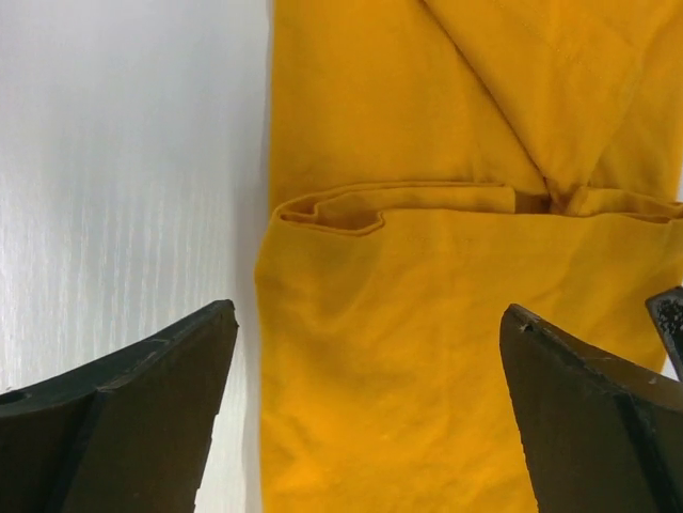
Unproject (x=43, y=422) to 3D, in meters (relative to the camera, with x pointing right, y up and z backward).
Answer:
(-0.041, -0.023, -0.065)

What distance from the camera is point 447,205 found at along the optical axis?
8.01 inches

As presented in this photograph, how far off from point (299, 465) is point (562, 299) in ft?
0.495

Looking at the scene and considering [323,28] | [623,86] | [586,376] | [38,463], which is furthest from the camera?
[623,86]

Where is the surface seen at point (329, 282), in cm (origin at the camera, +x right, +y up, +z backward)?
(-0.5, -1.1, -19.1)

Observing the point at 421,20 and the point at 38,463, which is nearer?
the point at 38,463

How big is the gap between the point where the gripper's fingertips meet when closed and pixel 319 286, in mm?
45

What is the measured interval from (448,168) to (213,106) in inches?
4.06

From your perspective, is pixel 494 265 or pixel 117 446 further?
pixel 494 265

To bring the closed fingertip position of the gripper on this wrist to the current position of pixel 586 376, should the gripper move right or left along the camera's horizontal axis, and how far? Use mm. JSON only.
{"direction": "right", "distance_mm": 41}

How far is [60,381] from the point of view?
8.9 cm

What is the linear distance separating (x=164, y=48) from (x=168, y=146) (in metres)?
0.035

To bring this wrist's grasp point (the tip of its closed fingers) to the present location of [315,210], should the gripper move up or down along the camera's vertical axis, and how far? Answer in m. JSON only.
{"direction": "up", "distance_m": 0.038}

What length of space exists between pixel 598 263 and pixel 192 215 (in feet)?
0.632

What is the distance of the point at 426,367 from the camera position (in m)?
0.216

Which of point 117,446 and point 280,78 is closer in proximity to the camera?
point 117,446

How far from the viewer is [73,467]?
7.2 centimetres

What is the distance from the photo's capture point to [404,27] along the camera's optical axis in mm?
189

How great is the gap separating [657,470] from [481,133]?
0.556 ft

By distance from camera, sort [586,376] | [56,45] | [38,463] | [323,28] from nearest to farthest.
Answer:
[38,463], [586,376], [56,45], [323,28]

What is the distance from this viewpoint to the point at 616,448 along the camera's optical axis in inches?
3.02

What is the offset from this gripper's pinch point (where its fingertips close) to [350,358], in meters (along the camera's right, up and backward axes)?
(-0.003, -0.026, -0.057)

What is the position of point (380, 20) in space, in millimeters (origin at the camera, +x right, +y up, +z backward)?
(16, 96, -186)

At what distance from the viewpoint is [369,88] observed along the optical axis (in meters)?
0.189

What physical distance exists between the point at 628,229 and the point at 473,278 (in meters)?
0.084

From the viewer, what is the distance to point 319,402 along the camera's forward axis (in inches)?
8.07

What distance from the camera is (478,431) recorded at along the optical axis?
9.18 inches
